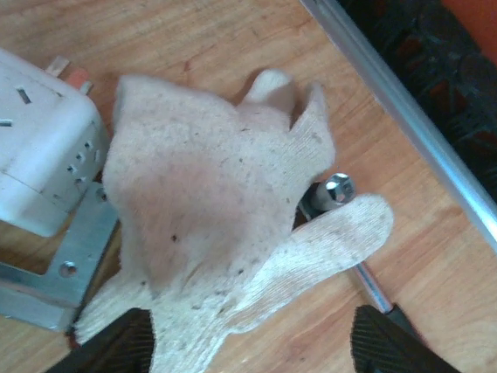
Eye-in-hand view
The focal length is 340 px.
**Question:** How would you describe where the white socket block at (x=18, y=138) is, relative to the fingers, on all three gripper axes?
**Answer:** 3.4 in to the left, 1.5 in up, 1.9 in forward

**Question:** Is the gripper more to the left than the cloth glove at (x=227, y=217) is? (Y/N)
**Answer:** N

**Question:** how far forward along the approach axis is the metal bracket at (x=52, y=278) relative to the finger tips
**Answer:** 2.1 in

**Question:** Is the metal bracket at (x=52, y=278) on the gripper's line, within 2 in? (Y/N)
**Answer:** N

**Question:** How far ahead of the fingertips, along the gripper's axis, is the cloth glove at (x=227, y=217)?
**Answer:** 2.6 in

